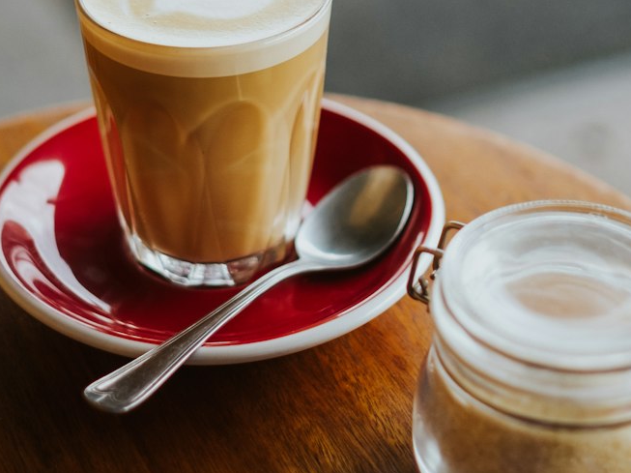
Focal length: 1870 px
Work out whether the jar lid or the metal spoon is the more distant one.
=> metal spoon
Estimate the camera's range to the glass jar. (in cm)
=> 48.5
